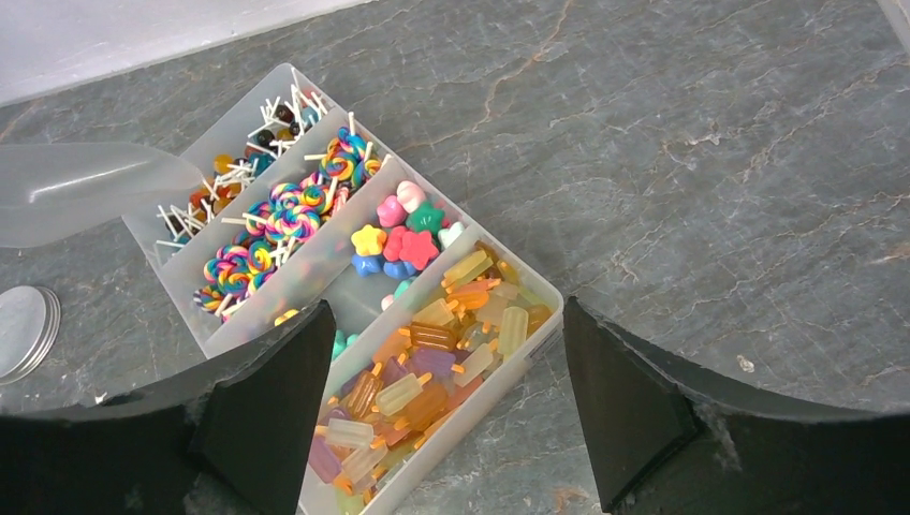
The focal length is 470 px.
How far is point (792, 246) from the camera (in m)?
0.27
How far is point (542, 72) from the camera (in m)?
0.36
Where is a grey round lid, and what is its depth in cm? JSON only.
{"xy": [29, 305], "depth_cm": 39.5}
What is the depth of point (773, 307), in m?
0.26
